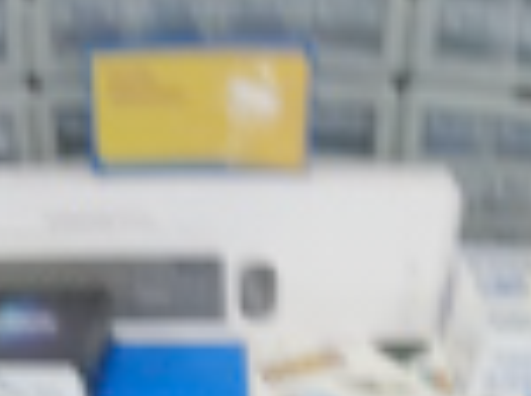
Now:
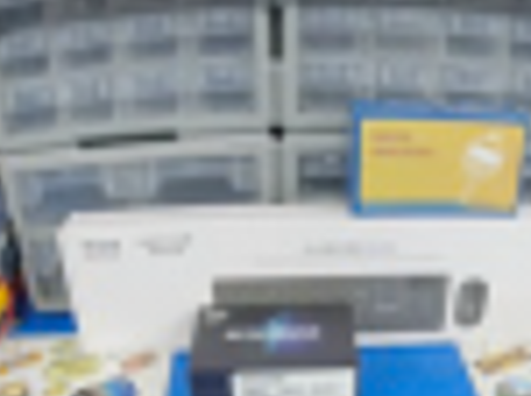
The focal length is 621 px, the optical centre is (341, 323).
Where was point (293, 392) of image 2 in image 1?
[16, 392]
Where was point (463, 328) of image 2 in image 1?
[252, 323]
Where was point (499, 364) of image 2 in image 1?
[293, 370]
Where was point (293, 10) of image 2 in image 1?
out of view
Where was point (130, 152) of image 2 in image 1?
out of view
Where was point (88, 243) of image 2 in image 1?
out of view
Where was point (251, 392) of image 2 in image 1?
out of view
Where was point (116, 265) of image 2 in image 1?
out of view
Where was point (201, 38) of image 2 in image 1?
out of view
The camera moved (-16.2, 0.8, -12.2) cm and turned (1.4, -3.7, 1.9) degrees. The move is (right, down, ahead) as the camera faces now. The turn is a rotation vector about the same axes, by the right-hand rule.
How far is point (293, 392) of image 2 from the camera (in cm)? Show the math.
Same point in image 1: (16, 392)
Lens distortion: too large to triangulate
Depth by eye ≈ 52.8 cm
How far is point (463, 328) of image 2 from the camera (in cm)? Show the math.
Same point in image 1: (252, 323)
Lens distortion: small
Without the rotation = (252, 323) rotated by (-1.4, 3.7, -1.9) degrees = (293, 340)
Shift in x = 293 - 463 = -170 px
Pixels from centre = 293 - 341 = -48 px
Depth = (focal length × move right - pixels from centre × move ahead) / shift = (621 × (-16.2) - (-48) × (-12.2)) / (-170) = (-10060.2 - 585.6) / (-170) = -10645.8 / (-170) = 62.6 cm
